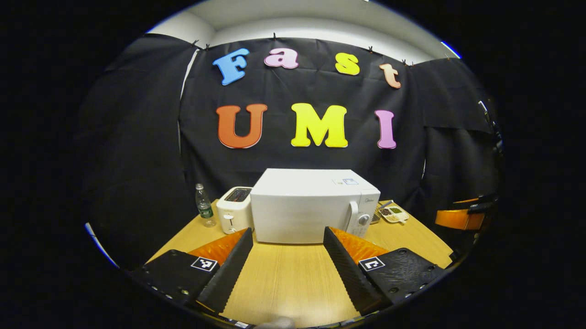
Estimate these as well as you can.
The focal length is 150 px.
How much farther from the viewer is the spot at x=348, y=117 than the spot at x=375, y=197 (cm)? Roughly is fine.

approx. 40 centimeters

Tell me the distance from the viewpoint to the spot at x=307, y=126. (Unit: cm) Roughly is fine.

approx. 79 centimeters

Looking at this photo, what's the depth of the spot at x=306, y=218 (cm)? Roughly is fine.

approx. 40 centimeters

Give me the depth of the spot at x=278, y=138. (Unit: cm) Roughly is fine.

approx. 78 centimeters

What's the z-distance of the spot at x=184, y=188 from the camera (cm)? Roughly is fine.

approx. 70 centimeters

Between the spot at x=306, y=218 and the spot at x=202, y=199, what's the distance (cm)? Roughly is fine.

approx. 38 centimeters

